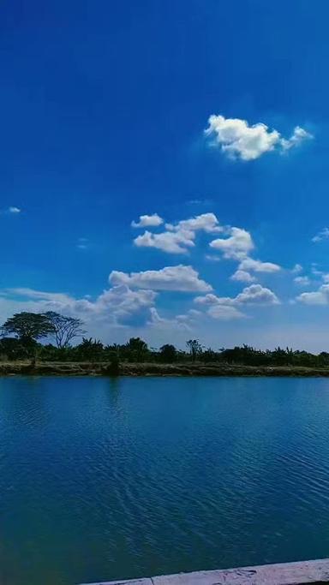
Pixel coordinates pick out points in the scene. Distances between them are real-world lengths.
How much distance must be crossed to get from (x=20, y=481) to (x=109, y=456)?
145 inches

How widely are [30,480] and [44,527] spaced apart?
12.1 ft

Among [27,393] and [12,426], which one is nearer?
[12,426]

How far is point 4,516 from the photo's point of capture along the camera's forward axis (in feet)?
34.5

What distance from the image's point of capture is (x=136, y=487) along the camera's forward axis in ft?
41.2

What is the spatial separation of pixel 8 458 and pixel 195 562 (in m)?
9.66

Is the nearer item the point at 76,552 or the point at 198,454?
the point at 76,552

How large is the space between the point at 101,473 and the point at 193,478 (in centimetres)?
276

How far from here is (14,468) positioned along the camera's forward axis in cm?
1470

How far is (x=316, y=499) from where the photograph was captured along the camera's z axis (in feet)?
39.4

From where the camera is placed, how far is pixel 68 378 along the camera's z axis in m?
60.1

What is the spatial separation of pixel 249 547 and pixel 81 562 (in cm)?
314

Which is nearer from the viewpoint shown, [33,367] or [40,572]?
[40,572]

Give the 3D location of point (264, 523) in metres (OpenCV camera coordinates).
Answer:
(2.17, 5.03, 10.24)

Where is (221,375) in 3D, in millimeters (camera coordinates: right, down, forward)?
(8943, 13045, 74000)

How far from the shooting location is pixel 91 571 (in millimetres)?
7922

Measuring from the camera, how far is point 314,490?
1280 centimetres

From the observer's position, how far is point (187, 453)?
16.7m

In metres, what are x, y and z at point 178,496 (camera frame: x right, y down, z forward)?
(0.36, 5.17, 11.95)

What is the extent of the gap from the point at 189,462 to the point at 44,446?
19.8ft

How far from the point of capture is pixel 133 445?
1805cm

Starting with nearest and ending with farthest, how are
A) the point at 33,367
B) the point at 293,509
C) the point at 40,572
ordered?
the point at 40,572 < the point at 293,509 < the point at 33,367

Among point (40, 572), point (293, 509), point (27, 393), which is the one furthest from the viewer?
point (27, 393)
